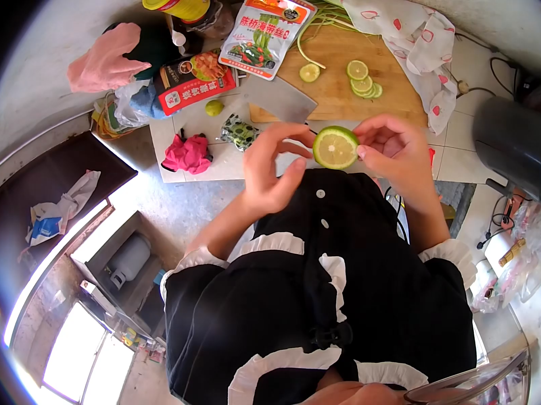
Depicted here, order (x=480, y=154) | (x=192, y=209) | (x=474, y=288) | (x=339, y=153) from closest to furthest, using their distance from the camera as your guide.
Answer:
(x=339, y=153) → (x=480, y=154) → (x=474, y=288) → (x=192, y=209)

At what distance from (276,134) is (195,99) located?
34.8 centimetres

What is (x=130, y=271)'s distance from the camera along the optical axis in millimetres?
1883

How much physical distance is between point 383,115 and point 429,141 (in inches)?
17.10

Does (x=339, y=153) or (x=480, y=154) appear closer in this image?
(x=339, y=153)

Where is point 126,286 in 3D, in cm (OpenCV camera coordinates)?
(-181.3, 100.5, 194.2)

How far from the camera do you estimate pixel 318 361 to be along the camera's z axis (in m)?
0.130

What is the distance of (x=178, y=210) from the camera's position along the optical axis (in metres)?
1.878

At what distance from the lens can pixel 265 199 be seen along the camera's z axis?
0.231 metres

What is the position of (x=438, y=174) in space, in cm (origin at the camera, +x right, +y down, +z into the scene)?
(51.7, -9.0, 48.6)

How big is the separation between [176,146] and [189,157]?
7.7 cm

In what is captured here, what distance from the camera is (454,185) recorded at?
0.630 meters

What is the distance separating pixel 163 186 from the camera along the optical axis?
168.5cm

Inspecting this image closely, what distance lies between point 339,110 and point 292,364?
0.500 m

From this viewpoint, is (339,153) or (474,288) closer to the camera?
(339,153)

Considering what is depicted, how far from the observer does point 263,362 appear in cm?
13.4

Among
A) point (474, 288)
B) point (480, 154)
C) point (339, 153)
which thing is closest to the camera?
point (339, 153)

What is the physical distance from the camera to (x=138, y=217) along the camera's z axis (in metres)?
1.964

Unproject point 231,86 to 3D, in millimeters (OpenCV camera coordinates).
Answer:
(-107, -289, 457)

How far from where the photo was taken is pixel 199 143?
0.529 meters

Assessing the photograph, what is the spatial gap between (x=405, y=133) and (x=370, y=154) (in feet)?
0.156

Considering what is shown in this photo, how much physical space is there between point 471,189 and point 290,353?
834 millimetres
